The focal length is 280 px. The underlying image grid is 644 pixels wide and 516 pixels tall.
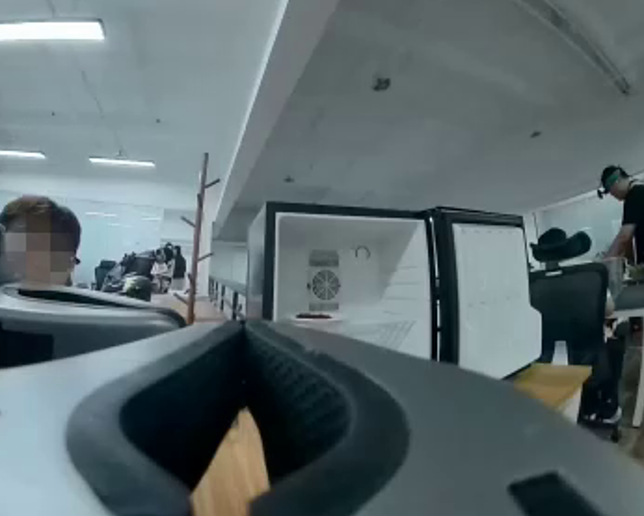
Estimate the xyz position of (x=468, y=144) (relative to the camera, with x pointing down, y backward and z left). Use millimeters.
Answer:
(-1839, -4636, -2654)

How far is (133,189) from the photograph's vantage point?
4213 mm

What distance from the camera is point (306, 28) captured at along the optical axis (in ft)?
3.253

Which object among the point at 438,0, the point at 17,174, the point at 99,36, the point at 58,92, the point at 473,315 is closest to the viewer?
the point at 473,315

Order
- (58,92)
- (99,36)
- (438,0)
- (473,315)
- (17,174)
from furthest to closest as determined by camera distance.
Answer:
(17,174) > (58,92) > (438,0) > (99,36) > (473,315)

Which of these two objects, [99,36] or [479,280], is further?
[99,36]

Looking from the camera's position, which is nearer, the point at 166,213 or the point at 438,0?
the point at 438,0

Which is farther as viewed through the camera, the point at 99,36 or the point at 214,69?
the point at 214,69

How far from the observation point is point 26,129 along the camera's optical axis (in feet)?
8.903

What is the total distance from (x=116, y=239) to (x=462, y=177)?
6.734m

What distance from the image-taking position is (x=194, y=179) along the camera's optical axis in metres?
4.706

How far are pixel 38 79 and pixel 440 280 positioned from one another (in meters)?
4.581

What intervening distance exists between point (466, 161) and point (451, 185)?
633mm

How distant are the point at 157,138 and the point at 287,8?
4089mm

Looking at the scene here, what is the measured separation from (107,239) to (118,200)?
2.479ft

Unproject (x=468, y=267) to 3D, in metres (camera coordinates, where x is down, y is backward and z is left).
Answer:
(0.032, -0.680, -0.348)

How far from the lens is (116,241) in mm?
3998

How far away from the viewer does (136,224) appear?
417.6cm

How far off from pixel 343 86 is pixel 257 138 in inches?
71.23

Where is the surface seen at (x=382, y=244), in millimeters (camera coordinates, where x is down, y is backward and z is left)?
(-35, -853, -178)

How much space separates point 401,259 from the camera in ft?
2.551

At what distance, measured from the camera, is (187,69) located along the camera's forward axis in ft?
8.305

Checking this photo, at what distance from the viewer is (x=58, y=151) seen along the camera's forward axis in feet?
11.509
